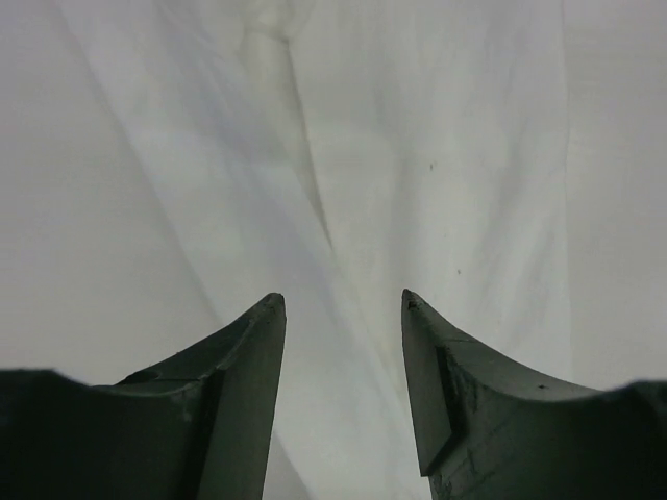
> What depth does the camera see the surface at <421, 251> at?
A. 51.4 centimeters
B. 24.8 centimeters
B
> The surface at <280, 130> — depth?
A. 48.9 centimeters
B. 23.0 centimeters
B
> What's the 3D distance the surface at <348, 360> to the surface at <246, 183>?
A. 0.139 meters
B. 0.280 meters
A
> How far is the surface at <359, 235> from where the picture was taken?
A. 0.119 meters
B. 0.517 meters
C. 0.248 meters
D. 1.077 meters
C
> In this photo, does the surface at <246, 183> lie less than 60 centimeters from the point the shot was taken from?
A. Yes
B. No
A
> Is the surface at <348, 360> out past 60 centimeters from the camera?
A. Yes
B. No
B
